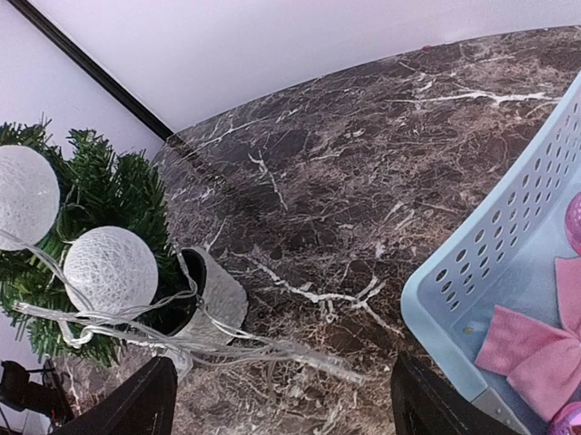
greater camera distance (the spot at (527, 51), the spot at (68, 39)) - The spot at (68, 39)
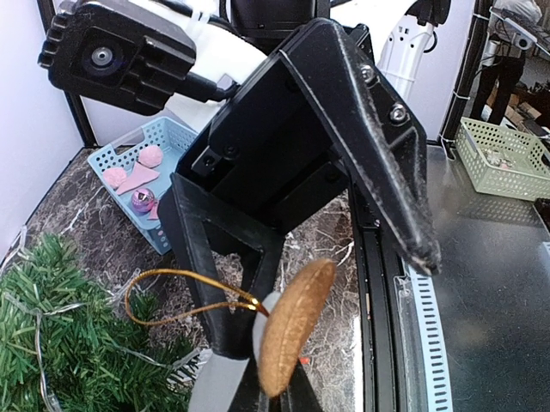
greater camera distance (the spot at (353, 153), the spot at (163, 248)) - The spot at (163, 248)
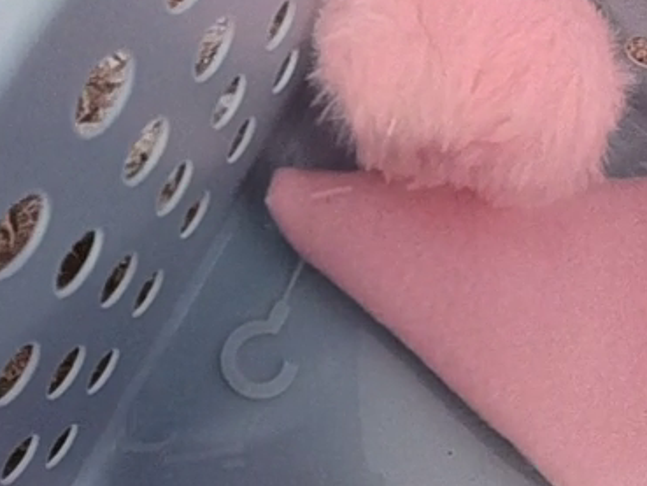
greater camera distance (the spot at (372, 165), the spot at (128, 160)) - The spot at (372, 165)
